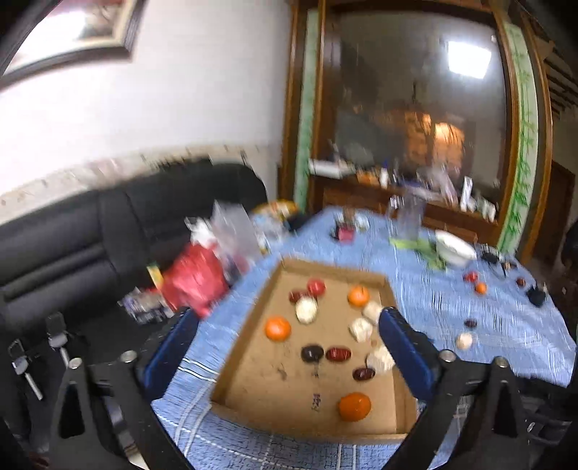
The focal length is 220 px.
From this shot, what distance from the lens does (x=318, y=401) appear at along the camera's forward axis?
0.648 feet

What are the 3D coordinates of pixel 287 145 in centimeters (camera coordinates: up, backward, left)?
(70.9, -150.6, 0.8)

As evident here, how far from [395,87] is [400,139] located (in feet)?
1.18

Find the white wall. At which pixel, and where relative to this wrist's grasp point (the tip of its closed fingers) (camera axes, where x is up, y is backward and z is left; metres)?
(180, 90), offset (0.933, -0.837, 0.632)

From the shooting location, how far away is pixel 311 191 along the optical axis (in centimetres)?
149.0

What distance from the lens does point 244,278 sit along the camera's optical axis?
41.0 centimetres

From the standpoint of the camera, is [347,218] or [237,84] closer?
[347,218]

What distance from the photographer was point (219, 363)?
0.23 m

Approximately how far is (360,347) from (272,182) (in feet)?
5.62

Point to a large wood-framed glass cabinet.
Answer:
(415, 108)

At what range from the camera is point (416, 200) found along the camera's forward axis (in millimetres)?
559

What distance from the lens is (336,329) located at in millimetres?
305

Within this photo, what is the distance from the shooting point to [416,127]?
3.466 feet

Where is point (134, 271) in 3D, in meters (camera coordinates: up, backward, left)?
(-0.121, -0.796, 0.671)

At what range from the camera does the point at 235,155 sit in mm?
1418

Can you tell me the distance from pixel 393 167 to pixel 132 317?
1.53 metres

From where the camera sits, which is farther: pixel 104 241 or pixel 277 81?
pixel 277 81

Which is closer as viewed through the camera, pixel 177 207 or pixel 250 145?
pixel 177 207

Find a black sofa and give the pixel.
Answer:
[90, 231]

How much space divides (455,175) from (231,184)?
1.36 meters
